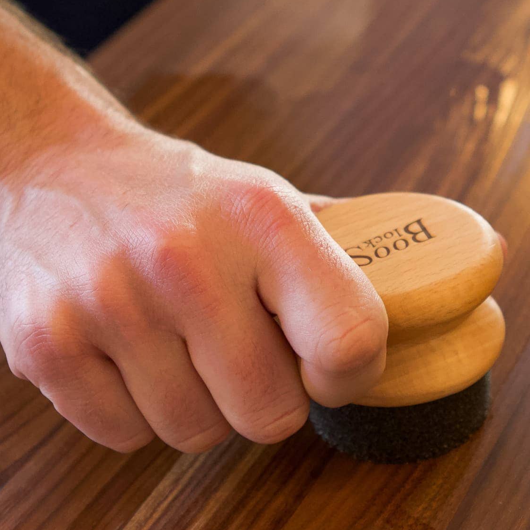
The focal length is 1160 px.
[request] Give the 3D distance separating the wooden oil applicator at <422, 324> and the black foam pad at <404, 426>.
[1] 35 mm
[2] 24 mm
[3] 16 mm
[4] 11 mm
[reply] 1
